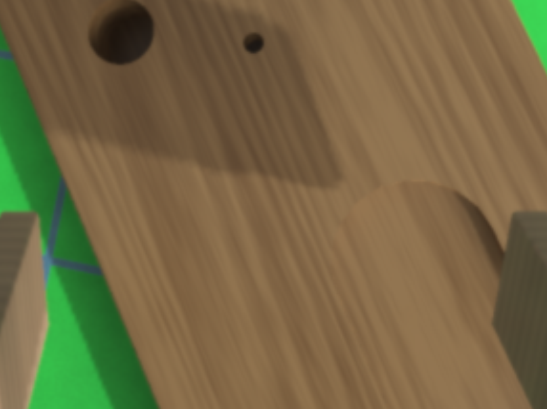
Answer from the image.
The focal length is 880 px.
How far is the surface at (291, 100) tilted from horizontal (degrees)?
0
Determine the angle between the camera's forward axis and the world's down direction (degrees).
3
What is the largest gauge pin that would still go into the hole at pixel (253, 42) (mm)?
4
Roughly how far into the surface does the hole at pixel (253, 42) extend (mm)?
8
